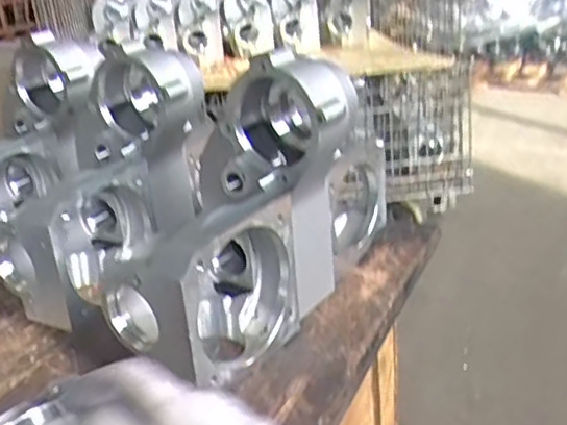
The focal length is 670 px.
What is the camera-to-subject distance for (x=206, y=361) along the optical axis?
0.689 metres

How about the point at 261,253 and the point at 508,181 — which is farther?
the point at 508,181

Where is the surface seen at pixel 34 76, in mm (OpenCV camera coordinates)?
(-438, -240, 1154)

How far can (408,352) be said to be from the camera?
149.7 centimetres

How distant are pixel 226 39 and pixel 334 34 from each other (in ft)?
1.487

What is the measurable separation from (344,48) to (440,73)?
0.553m

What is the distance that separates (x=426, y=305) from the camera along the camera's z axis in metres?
1.565

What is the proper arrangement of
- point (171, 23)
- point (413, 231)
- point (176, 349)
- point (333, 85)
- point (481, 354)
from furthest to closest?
point (171, 23) → point (481, 354) → point (413, 231) → point (333, 85) → point (176, 349)

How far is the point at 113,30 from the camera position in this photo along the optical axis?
102.91 inches

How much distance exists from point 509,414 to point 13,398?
43.56 inches

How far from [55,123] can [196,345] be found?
0.600 metres

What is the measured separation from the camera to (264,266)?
0.821 meters

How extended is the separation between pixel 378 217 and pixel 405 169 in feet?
3.599

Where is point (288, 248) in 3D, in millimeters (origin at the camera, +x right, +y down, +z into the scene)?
(5, 43, 799)

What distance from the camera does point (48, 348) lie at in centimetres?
84.1

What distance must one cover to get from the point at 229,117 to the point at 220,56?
1.911 meters

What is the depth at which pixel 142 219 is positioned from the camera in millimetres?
971

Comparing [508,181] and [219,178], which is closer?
[219,178]

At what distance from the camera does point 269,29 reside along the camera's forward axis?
2.619 m

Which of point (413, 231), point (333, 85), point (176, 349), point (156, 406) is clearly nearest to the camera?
point (156, 406)

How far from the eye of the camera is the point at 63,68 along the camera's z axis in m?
1.113

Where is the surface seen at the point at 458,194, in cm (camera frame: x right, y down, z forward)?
(55.2, -5.8, 214.9)
